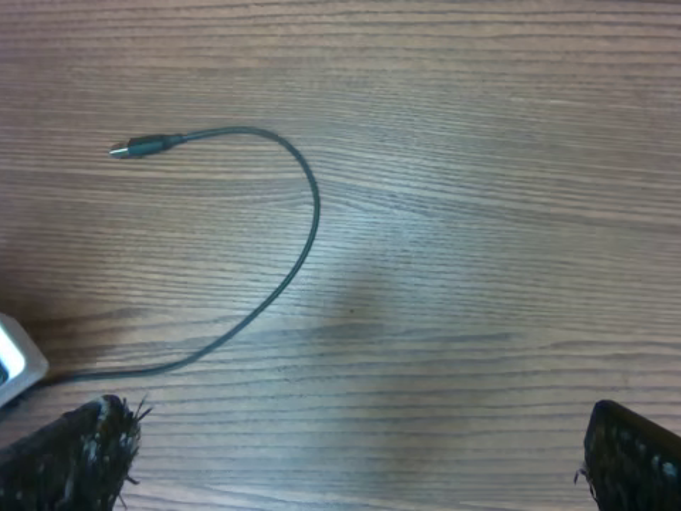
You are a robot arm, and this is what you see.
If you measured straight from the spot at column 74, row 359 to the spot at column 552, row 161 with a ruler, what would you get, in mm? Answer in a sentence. The real-world distance between the spot at column 74, row 359 and the spot at column 552, row 161 is approximately 373 millimeters.
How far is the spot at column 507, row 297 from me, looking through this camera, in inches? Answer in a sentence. The z-distance from the camera to the spot at column 507, row 297 is 12.8 inches.
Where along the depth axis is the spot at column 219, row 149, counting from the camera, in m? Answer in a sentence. The camera sees the spot at column 219, row 149 at a depth of 0.340 meters.
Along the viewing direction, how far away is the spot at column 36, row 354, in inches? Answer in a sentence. The range from the camera to the spot at column 36, row 354 is 10.3 inches.
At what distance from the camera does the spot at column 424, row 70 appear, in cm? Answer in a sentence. Along the camera's viewing axis, the spot at column 424, row 70 is 33.6 centimeters out.
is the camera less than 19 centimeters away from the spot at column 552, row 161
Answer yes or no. No
